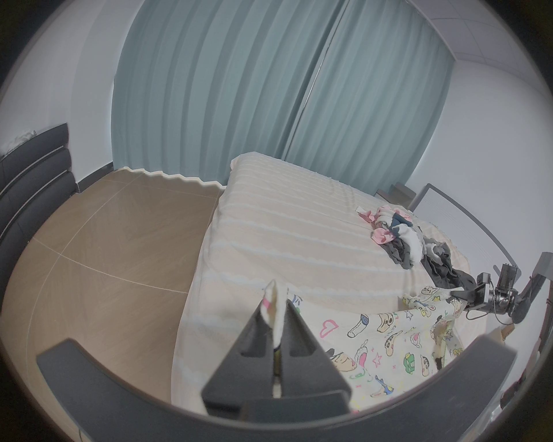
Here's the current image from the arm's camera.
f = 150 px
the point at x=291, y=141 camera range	1147mm
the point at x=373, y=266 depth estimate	374mm
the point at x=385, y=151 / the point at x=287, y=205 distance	1564mm
